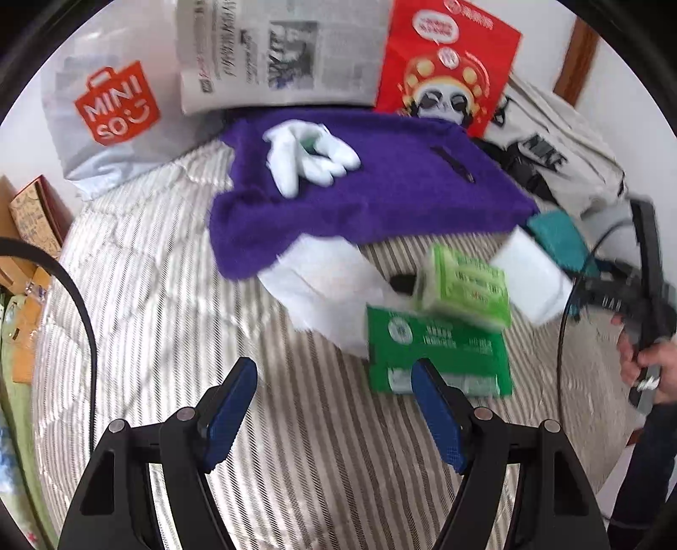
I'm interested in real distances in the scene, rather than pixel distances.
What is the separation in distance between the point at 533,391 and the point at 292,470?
0.197 metres

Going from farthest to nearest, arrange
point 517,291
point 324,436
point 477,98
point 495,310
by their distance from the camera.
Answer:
point 477,98 > point 517,291 > point 495,310 > point 324,436

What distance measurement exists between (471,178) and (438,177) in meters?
0.061

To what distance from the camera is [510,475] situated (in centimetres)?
12.4

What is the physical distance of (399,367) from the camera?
14.1 centimetres

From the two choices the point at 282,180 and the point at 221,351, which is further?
the point at 282,180

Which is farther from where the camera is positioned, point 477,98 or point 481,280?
point 477,98

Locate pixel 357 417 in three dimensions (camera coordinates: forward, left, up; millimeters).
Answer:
(145, -14, -75)

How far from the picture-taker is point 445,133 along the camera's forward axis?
1.097ft

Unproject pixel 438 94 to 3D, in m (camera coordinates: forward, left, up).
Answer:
(0.290, -0.162, 0.307)

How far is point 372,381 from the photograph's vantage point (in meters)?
0.132

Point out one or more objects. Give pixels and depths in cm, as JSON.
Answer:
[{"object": "green packets", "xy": [436, 351], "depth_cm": 15.3}]

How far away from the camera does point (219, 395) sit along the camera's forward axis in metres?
0.079

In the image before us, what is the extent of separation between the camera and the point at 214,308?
17.1cm

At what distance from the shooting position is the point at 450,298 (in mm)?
159

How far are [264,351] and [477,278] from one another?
159mm

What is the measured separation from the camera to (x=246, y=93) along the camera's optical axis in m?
0.228

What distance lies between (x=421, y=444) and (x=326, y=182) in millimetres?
236
